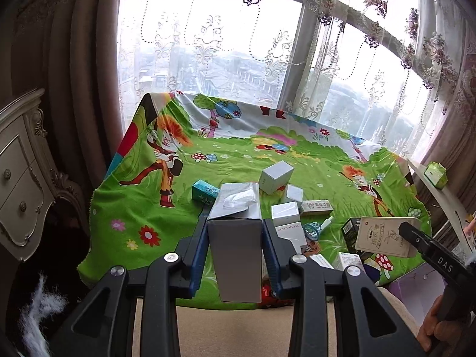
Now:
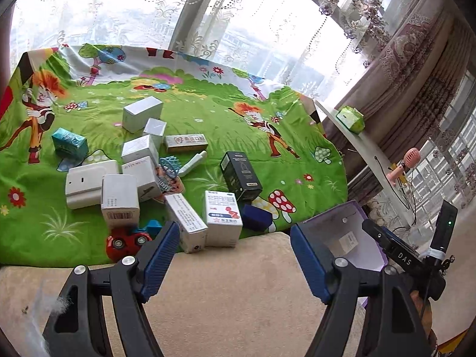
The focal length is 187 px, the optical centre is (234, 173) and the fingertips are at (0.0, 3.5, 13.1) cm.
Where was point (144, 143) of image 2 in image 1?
[293, 209]
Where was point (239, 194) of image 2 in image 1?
[359, 255]
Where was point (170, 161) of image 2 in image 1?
[315, 227]
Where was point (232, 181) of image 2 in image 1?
[353, 244]
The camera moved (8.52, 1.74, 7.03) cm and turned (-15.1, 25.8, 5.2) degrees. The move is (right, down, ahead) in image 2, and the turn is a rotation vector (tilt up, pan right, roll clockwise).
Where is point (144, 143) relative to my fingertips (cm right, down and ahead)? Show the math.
Match in image 1: (293, 209)
Lens distortion: too large to triangulate
Depth: about 23.5 cm
Right of the camera: about -12.5 cm
Down from the camera: about -4.3 cm
Offset = (right, down, depth) - fingertips = (-12.5, -4.3, 23.5) - (0.0, 3.5, 13.1) = (-12.5, -7.8, 10.4) cm
Is that point where the fingertips would close? no
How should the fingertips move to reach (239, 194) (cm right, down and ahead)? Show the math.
Match in image 1: (359, 255)
Lens distortion: too large to triangulate
Depth: about 28.8 cm
Right of the camera = (x - centre x) * depth / focal length = (239 - 234) * 28.8 / 187 = 0.8 cm
Down from the camera = (y - centre y) * depth / focal length = (194 - 173) * 28.8 / 187 = 3.2 cm
Offset = (right, down, depth) - fingertips = (0.8, 3.2, 28.8) - (0.0, 3.5, 13.1) = (0.8, -0.3, 15.7) cm
Is that point where the fingertips would close? no
